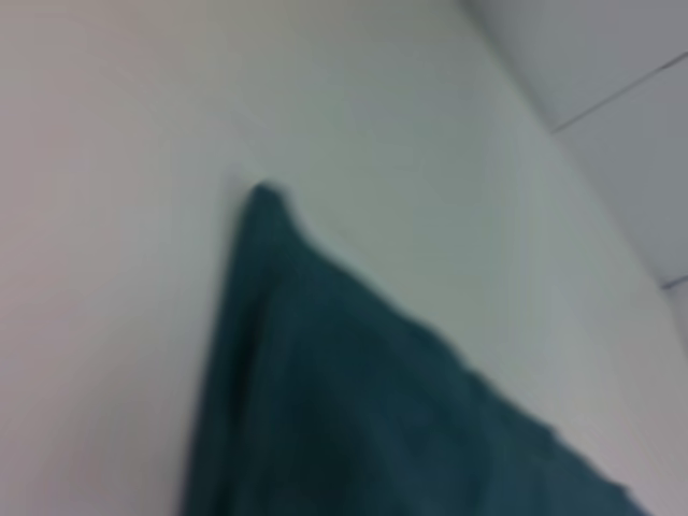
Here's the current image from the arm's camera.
1. the depth at point (246, 471), in centimetres? Tell me briefly.
Around 20.3cm.
2. Estimate depth: point (89, 307). Answer in centimetres. Tell me briefly.
Its depth is about 18.9cm.
3. How much distance lies between point (246, 471) and point (619, 381), point to point, in centimetres? Tell me briefly.
The distance is about 47.0cm.
